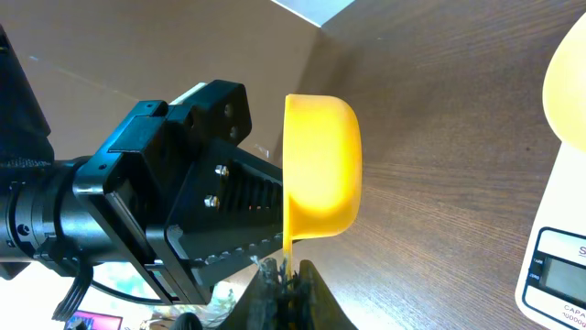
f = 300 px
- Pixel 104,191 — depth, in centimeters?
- 11.0 centimeters
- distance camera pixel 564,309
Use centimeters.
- 18.3 centimeters
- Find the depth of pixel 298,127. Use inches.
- 3.9 inches
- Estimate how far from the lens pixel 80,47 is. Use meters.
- 0.735 meters
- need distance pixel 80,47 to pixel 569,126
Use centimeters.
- 92.9 centimeters
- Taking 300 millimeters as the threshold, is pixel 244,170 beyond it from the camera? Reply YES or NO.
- NO
